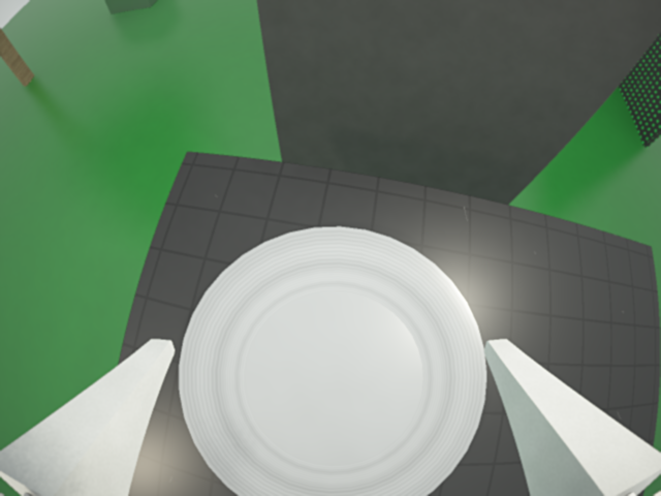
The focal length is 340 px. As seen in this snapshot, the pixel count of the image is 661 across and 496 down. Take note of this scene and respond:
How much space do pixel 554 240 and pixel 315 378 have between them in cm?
29.5

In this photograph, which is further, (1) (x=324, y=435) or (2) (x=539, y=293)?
(2) (x=539, y=293)

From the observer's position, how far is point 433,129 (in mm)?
667

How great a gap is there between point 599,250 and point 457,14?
394mm

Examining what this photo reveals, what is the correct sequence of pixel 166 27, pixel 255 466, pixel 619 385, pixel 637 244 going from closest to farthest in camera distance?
pixel 255 466, pixel 619 385, pixel 637 244, pixel 166 27

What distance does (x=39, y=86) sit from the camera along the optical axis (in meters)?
1.48

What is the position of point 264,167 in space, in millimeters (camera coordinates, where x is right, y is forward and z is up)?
(-68, 339, 84)

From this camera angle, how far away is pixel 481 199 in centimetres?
33.4

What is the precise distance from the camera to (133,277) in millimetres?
1076

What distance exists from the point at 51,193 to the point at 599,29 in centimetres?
195.5

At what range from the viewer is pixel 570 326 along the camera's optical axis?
287mm

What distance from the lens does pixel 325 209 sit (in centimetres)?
32.4

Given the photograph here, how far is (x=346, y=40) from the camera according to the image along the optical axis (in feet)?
1.63

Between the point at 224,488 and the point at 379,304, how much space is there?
0.715ft

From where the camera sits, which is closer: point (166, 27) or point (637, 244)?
point (637, 244)

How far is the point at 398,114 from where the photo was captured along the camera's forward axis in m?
0.65

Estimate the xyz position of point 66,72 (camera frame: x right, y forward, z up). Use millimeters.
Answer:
(-1735, 1509, 1151)

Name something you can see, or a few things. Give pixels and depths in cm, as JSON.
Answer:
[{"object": "plate", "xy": [333, 369], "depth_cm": 26.9}]
